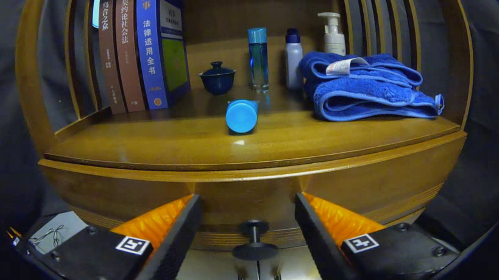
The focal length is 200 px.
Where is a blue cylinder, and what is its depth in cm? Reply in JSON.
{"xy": [242, 115], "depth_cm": 19.3}
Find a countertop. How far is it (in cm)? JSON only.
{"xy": [171, 140], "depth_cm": 19.1}
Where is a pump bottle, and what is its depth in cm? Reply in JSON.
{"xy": [333, 34], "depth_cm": 35.5}
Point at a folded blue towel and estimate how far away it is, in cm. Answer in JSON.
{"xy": [366, 86], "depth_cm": 18.7}
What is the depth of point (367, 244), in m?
0.056
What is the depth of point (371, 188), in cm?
13.3
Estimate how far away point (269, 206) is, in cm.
13.4
